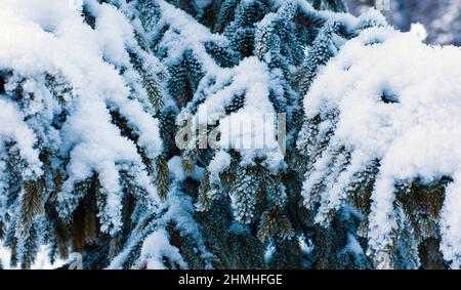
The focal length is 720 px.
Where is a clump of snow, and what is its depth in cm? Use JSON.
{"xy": [247, 118], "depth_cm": 149.3}
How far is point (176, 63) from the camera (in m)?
1.82
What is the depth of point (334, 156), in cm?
141.9
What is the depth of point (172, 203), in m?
1.83
